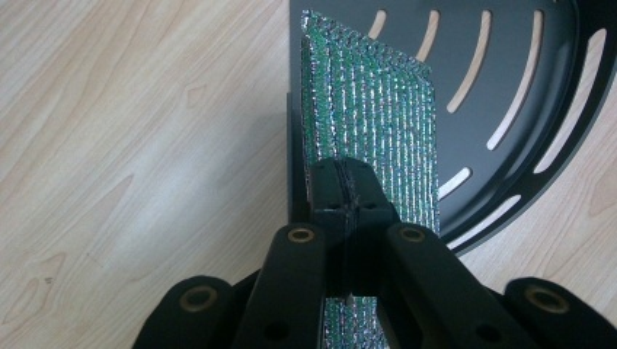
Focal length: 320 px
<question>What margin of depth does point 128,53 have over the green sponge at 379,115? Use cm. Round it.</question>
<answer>approx. 9cm</answer>
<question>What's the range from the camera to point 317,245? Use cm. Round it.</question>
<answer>approx. 7cm</answer>
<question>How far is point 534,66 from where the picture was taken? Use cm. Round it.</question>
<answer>approx. 24cm</answer>
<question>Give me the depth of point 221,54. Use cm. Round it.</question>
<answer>approx. 24cm</answer>
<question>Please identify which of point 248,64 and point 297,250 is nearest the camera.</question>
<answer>point 297,250</answer>
